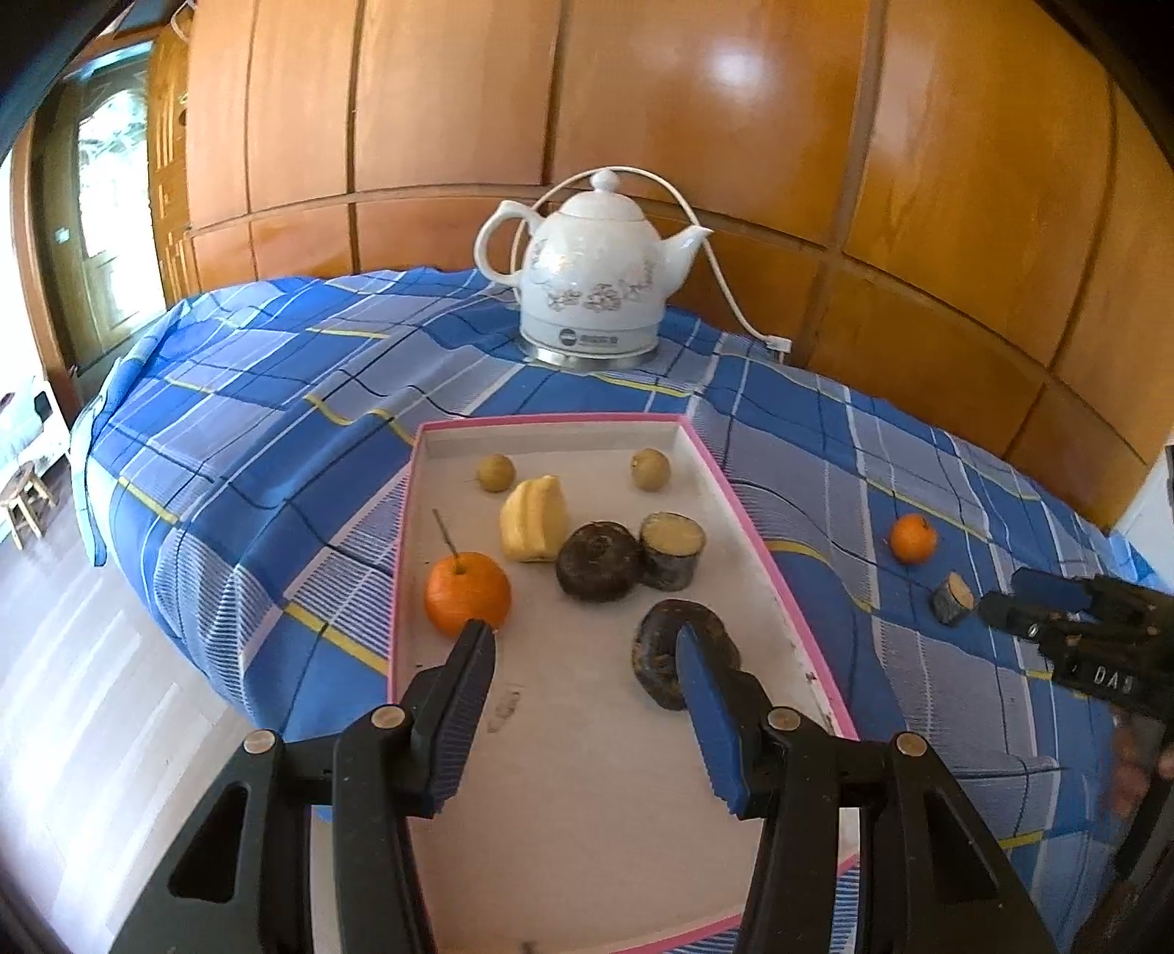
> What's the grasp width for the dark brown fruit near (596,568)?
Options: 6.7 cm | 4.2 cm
4.2 cm
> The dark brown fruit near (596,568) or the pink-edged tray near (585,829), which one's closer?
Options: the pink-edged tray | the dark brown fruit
the pink-edged tray
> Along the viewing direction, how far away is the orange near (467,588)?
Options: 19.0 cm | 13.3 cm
19.0 cm
